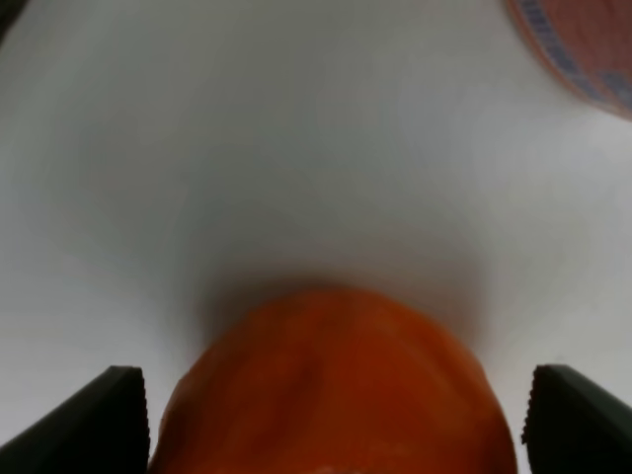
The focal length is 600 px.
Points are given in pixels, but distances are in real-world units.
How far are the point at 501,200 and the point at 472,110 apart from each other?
0.069 feet

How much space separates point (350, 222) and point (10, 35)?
0.08 metres

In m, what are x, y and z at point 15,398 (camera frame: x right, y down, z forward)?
(-0.075, 0.041, 0.150)

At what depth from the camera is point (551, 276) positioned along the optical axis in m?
0.14

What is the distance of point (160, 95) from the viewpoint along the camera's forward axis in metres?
0.12

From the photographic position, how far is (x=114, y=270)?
138 millimetres

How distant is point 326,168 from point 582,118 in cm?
5.3

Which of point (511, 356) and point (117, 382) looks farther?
point (511, 356)

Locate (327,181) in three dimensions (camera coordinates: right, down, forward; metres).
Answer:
(0.002, -0.011, 0.130)

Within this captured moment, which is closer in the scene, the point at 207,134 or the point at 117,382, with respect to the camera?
the point at 117,382

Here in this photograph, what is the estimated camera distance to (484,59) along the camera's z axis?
12.1 centimetres

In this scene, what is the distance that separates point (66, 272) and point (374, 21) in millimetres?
87

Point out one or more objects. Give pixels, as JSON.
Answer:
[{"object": "orange", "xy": [331, 386]}]

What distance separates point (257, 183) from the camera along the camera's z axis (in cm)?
13.0

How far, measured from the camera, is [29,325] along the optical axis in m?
0.14

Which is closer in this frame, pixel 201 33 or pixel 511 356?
pixel 201 33

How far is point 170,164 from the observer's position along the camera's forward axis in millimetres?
129

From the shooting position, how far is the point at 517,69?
0.12 meters
